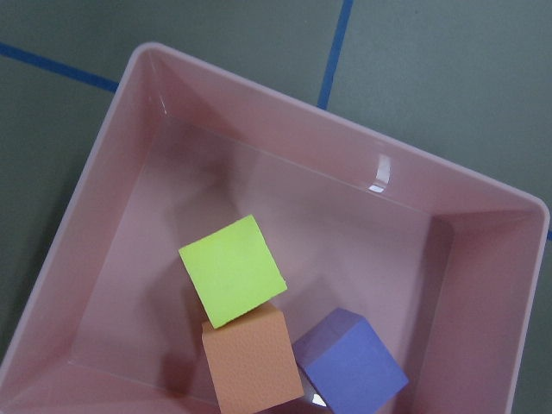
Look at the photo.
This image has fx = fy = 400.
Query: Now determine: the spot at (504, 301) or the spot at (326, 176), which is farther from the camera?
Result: the spot at (326, 176)
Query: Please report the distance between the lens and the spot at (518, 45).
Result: 439mm
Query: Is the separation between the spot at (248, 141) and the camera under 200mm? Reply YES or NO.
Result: NO
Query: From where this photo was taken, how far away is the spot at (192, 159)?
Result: 361mm
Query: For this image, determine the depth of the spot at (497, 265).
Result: 334mm
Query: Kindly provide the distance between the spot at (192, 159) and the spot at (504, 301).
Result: 283mm
